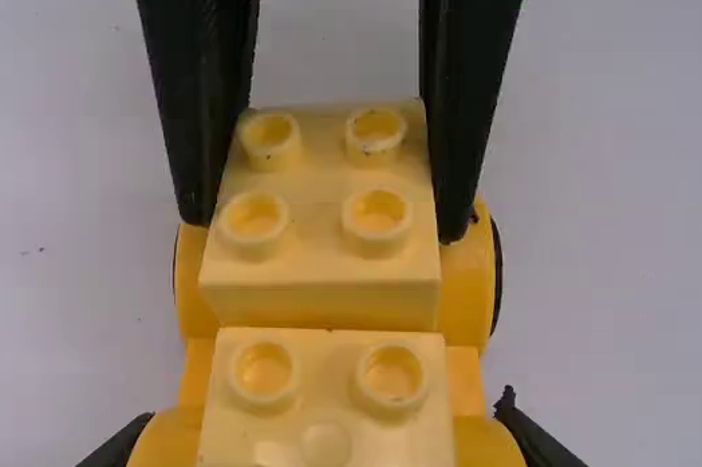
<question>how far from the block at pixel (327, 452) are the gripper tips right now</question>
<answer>0.032 metres</answer>
